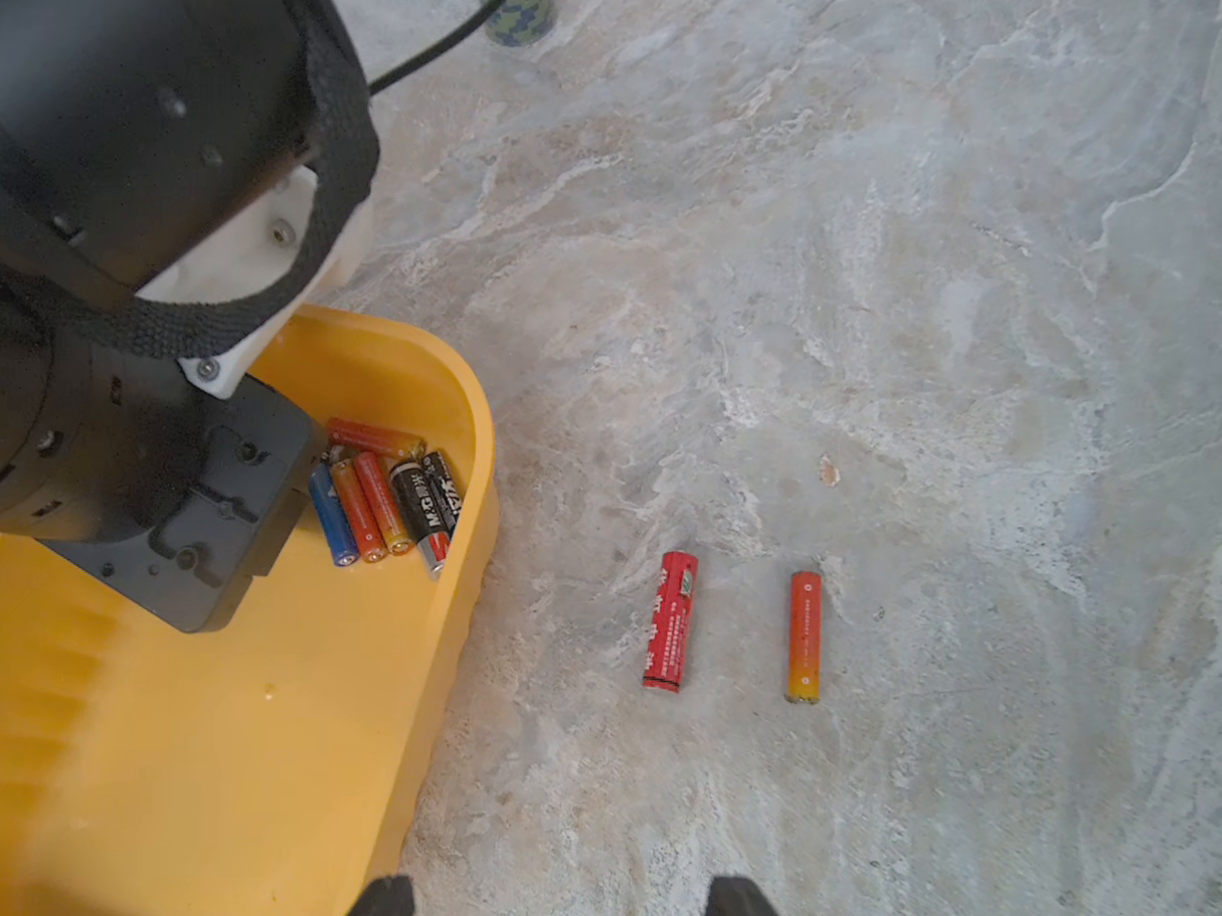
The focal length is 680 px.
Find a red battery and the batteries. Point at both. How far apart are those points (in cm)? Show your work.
Red battery: pixel (668, 621), depth ≈ 24.7 cm
Batteries: pixel (383, 506), depth ≈ 27.9 cm
Difference across the image ≈ 11.9 cm
Depth difference = 27.9 - 24.7 = 3.2 cm
Total distance = √(difference across the image² + depth difference²) = √(11.9² + 3.2²) = 12.3 cm
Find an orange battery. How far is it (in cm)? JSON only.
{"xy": [802, 634], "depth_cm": 24.1}
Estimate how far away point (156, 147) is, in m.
0.11
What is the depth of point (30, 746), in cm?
25.5
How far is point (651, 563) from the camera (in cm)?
26.8
